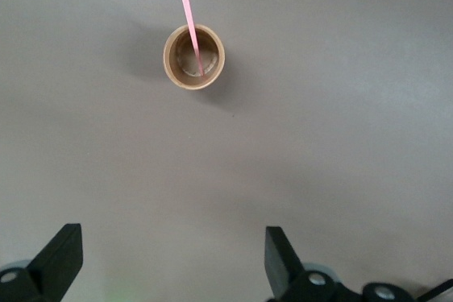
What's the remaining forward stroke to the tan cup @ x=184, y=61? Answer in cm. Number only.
36.7
